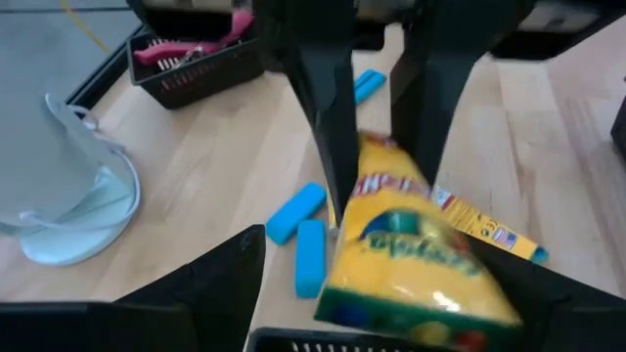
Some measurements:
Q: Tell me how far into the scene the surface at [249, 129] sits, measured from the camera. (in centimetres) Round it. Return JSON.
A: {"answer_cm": 36}
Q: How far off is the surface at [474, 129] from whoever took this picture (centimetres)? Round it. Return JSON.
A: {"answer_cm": 31}
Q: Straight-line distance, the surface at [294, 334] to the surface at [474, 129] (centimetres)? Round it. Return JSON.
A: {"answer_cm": 26}
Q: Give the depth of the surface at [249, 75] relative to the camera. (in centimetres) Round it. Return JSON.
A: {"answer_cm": 40}
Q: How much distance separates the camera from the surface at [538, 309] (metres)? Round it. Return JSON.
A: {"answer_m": 0.06}
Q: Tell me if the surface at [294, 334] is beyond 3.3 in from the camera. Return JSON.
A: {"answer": true}
